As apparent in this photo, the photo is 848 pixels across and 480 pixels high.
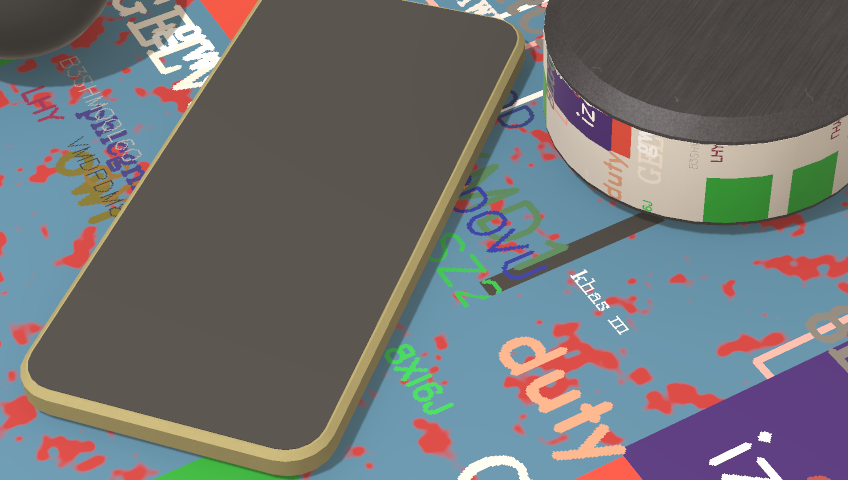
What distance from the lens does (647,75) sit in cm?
44.8

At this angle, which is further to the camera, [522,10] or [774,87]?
[522,10]

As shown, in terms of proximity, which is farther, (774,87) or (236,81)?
(236,81)

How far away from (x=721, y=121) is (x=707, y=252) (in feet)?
0.116

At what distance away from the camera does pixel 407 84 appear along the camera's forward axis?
0.490 m

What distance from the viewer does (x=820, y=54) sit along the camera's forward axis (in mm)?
451

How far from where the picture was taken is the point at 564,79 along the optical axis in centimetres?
45.5

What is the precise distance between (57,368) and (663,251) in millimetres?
145

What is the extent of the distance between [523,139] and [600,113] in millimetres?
42

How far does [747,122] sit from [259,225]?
117 mm

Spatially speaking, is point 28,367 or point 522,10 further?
point 522,10

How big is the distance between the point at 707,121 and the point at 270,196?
0.107 m

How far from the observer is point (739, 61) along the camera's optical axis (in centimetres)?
45.0

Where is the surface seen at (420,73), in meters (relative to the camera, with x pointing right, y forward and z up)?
(-0.001, 0.493, 0.043)

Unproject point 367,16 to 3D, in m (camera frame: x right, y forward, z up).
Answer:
(-0.015, 0.510, 0.060)

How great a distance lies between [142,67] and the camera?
51.2 cm

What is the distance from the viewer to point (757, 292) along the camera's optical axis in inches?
17.55

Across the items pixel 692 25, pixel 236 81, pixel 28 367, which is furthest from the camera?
pixel 236 81

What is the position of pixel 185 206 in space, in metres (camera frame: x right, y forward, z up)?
(-0.058, 0.462, 0.008)

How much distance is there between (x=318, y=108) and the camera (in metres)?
0.485

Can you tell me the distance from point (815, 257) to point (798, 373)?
0.037 meters

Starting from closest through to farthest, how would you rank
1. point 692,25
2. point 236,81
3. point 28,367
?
point 28,367
point 692,25
point 236,81

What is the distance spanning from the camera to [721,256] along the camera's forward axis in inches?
17.88
